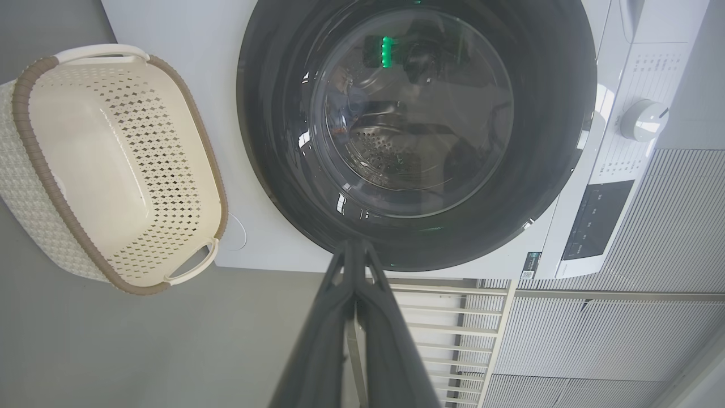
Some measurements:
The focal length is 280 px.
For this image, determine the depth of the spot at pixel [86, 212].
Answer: 0.368 meters, roughly.
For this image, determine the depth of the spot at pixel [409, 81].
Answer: 0.383 meters, roughly.
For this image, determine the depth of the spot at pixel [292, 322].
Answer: 1.030 meters, roughly.
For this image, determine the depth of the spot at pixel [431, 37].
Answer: 0.351 meters, roughly.
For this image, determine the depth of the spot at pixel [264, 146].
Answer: 0.396 meters, roughly.
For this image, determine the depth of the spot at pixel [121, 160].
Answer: 0.422 meters, roughly.
